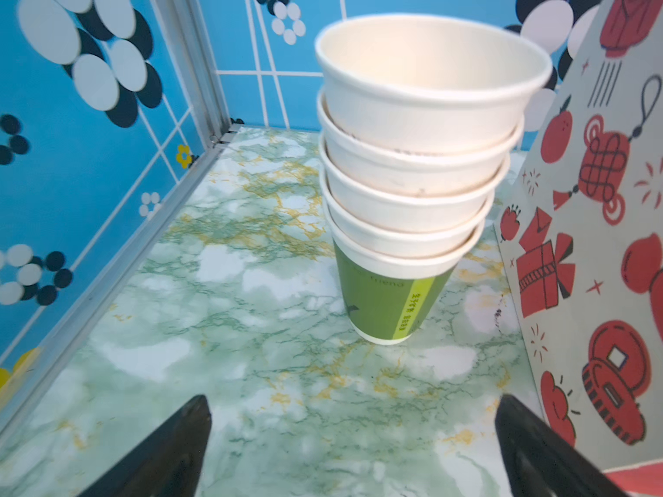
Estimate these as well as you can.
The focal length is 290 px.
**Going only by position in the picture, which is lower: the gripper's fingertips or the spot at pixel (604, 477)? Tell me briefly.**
The spot at pixel (604, 477) is lower in the picture.

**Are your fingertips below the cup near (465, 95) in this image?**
Yes.

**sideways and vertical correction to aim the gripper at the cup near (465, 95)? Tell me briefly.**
Translate 1.4 in to the right and 3.3 in up.

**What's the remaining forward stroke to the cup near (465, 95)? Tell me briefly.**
Still 1.3 in.

